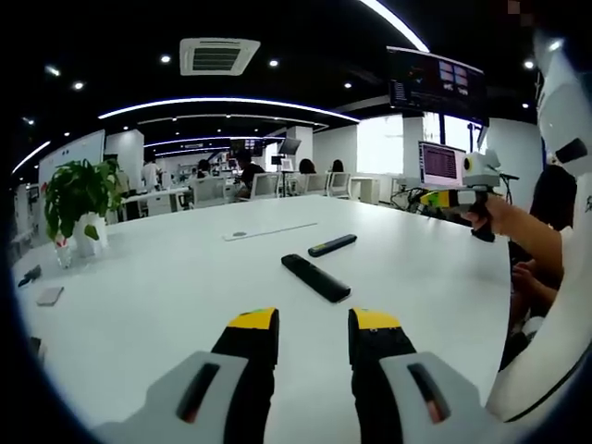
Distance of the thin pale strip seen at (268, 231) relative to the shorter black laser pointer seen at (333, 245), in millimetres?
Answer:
~212 millimeters
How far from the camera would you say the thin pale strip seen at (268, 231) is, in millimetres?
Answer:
~544 millimeters
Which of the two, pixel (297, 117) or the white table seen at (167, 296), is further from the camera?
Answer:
Pixel (297, 117)
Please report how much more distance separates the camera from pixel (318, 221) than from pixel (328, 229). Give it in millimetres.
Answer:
~87 millimeters
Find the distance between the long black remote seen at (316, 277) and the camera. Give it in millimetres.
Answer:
~288 millimeters
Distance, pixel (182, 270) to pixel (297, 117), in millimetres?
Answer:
~5770 millimeters
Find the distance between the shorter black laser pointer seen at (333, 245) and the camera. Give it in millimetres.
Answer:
~418 millimeters
